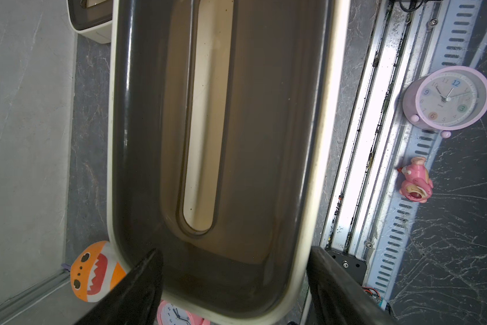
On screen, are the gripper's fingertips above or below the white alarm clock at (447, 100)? below
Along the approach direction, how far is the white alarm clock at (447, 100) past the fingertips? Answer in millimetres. 223 millimetres
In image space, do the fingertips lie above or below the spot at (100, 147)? below
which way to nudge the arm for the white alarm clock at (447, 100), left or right right
